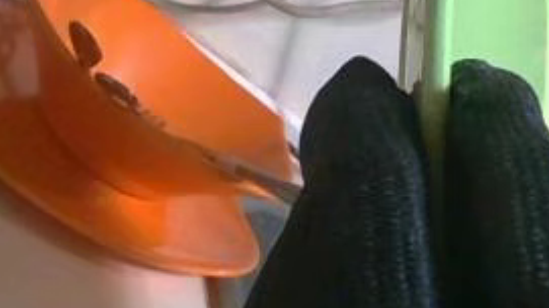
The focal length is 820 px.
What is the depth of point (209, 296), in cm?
42.0
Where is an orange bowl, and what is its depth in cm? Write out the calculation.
Location: (98, 96)
Opposite edges: (25, 0), (235, 189)
Apparent size = sqrt((235 - 25)^2 + (189 - 0)^2) = 283 px
True size: about 13.1 cm
Depth = focal length * true size / apparent size = 820 * 13.1 / 283 = 38.0 cm
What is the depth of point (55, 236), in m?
0.356
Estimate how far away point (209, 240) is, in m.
0.443
